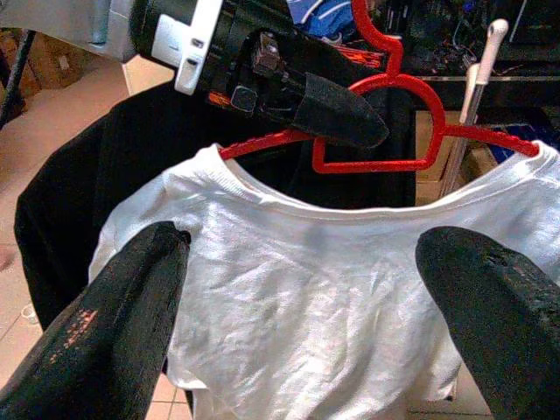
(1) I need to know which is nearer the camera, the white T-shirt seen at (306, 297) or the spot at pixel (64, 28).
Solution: The spot at pixel (64, 28) sits closer.
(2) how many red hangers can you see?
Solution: Just one
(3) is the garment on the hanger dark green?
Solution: No, the garment on the hanger is white.
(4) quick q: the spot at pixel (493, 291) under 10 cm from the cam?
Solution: Yes.
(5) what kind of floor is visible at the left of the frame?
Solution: It's a light-coloured tiled floor.
